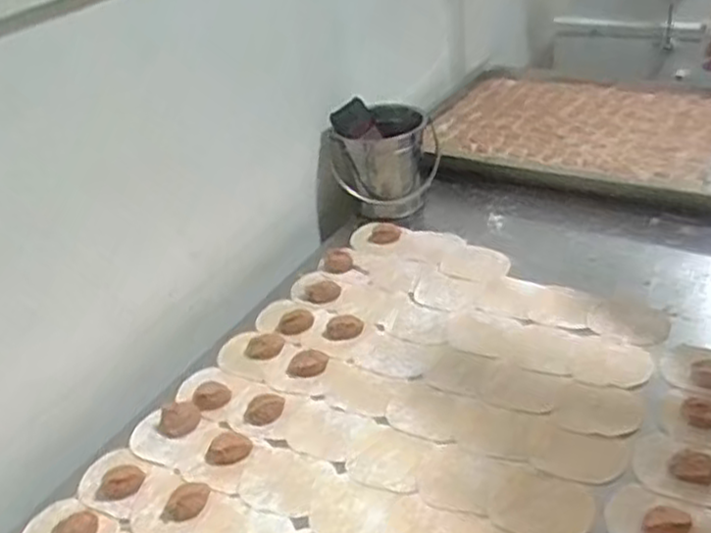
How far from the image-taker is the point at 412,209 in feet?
3.728

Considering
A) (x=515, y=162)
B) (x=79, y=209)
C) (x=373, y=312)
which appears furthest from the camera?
(x=515, y=162)

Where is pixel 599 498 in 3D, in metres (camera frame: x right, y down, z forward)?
(0.211, 0.201, 0.656)

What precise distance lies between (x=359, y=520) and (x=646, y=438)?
27.7cm

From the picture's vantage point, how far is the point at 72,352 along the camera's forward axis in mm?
827

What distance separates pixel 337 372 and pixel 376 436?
0.348 ft

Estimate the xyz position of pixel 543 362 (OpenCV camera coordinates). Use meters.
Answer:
(0.201, 0.102, 0.813)

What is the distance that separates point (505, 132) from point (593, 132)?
0.145m

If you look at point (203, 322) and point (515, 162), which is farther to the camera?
point (515, 162)

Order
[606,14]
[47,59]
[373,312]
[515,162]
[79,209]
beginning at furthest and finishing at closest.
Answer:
[606,14] → [515,162] → [373,312] → [79,209] → [47,59]

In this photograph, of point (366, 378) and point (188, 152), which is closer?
point (366, 378)

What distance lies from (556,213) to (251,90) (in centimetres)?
45.2

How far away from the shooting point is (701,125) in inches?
47.49

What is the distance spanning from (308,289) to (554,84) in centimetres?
69.3

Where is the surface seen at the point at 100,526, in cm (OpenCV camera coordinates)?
(-22.9, 23.4, 70.5)

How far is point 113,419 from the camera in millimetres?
849

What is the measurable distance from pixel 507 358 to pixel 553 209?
1.078 feet

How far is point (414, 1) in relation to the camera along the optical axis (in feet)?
4.637

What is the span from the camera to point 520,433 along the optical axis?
2.427 feet

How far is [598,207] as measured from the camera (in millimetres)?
1053

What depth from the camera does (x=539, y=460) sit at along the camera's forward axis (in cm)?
70.3

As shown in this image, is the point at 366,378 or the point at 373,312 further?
the point at 373,312

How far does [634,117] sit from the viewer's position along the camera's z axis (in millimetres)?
1240
